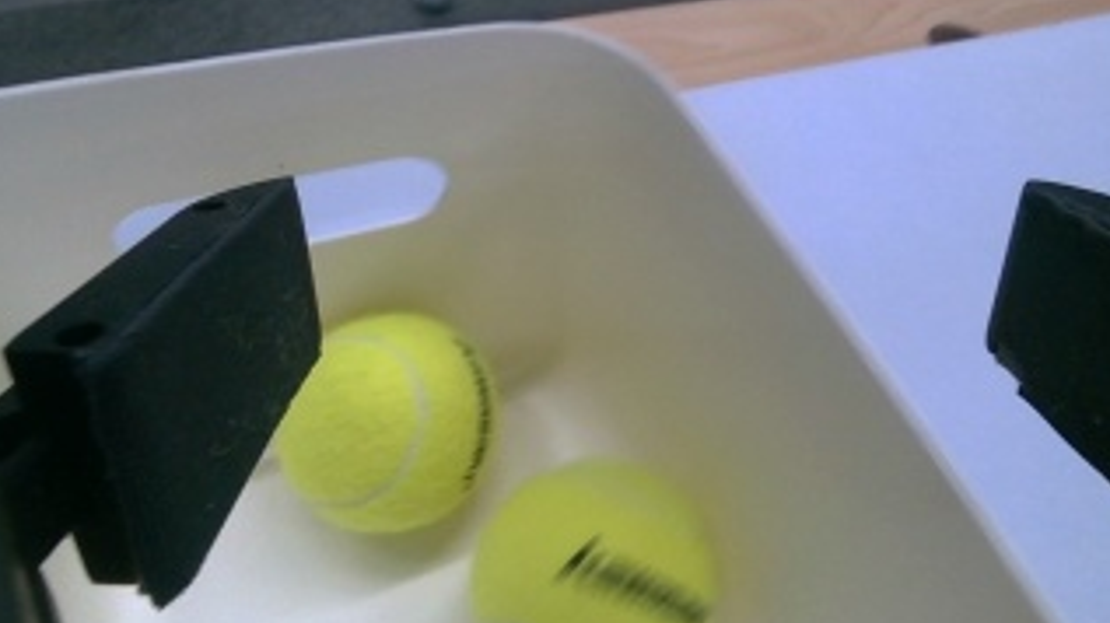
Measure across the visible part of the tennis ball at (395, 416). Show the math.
Real size ≈ 6.3 cm
Edge pixels: (341, 526), (441, 326)
Size in pixels = √((441 − 341)² + (526 − 326)²) = 224 px
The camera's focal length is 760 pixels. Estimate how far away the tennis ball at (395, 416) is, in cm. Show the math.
Distance from the camera = focal length × real size ÷ size in pixels = 760 × 6.3 ÷ 224 = 21.4 cm
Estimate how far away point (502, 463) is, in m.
0.261
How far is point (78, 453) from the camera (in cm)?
6.1
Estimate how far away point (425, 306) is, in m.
0.245
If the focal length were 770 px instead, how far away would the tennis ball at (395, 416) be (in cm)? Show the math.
Distance from the camera = focal length × real size ÷ size in pixels = 770 × 6.3 ÷ 224 = 21.7 cm
